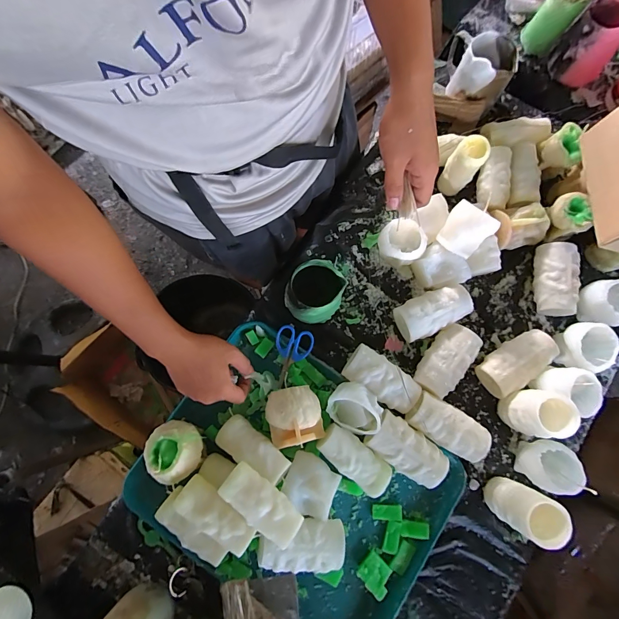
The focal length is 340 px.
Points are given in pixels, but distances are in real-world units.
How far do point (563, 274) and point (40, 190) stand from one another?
2.347 ft

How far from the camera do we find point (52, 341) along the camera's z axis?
119.5 centimetres

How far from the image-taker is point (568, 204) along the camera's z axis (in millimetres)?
565

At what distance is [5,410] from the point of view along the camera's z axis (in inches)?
45.54

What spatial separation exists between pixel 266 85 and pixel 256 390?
0.43 metres

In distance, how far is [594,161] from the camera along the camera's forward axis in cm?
52.7

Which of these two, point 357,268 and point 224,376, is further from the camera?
point 357,268

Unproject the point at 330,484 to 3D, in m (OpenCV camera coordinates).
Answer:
(0.030, 0.254, 0.496)

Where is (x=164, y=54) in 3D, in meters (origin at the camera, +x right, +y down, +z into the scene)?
(-0.096, -0.169, 0.226)

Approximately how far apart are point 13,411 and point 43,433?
0.443ft

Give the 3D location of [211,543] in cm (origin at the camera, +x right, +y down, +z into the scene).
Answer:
(-13.6, 32.4, 47.4)

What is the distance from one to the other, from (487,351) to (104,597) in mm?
710

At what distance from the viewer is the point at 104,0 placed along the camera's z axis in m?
0.18

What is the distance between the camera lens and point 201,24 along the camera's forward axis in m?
0.22

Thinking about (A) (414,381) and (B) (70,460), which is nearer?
(A) (414,381)

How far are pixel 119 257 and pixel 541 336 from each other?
0.63 meters

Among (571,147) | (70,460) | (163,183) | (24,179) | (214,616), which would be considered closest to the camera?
(24,179)

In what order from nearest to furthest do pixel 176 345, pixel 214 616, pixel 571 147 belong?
pixel 176 345 → pixel 214 616 → pixel 571 147

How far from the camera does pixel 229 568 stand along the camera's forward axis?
50.4 centimetres

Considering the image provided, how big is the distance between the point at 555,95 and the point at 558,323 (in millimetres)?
462

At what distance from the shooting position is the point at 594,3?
0.60m

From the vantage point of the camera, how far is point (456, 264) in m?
0.57
